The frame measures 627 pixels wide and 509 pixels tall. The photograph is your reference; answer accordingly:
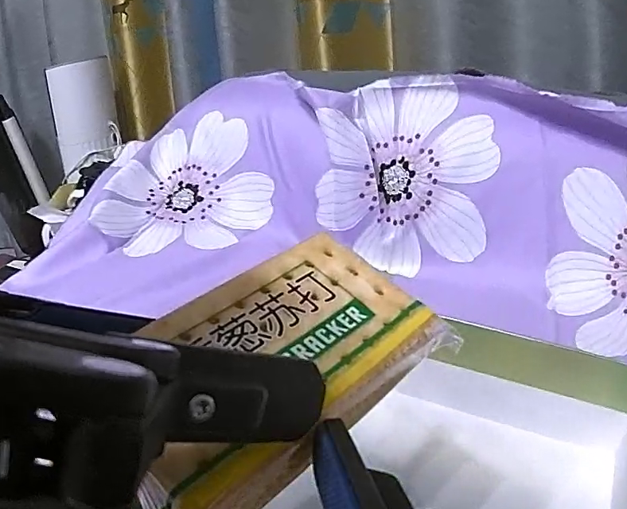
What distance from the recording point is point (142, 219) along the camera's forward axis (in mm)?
618

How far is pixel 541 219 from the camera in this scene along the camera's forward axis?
473 millimetres

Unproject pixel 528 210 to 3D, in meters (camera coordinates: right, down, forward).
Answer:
(0.228, -0.050, 0.479)

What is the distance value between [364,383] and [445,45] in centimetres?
90.8

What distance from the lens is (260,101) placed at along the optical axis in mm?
625

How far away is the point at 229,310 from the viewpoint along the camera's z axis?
13.3 cm

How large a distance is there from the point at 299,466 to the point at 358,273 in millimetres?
65

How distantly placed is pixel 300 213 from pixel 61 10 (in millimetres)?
1103

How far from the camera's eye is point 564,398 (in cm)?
27.5

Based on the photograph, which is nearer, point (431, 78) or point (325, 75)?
point (431, 78)

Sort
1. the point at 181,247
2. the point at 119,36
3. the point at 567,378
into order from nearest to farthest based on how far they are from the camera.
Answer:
the point at 567,378 < the point at 181,247 < the point at 119,36

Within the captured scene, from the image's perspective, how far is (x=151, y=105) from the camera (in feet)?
3.829

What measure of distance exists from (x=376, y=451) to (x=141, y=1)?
118.0 cm

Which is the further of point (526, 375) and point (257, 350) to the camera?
point (526, 375)

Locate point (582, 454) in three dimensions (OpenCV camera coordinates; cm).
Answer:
(18.6, 12.4, 27.1)

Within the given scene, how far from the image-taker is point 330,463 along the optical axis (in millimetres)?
97

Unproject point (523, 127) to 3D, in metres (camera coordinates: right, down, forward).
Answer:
(0.228, -0.138, 0.479)

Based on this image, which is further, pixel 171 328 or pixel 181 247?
pixel 181 247

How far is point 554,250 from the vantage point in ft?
1.530

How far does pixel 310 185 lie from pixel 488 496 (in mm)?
421

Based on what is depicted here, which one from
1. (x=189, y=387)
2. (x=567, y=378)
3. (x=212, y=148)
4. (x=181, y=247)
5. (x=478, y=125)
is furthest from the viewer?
(x=212, y=148)

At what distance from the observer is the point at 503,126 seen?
0.489 metres

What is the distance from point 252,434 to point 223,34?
1.063m
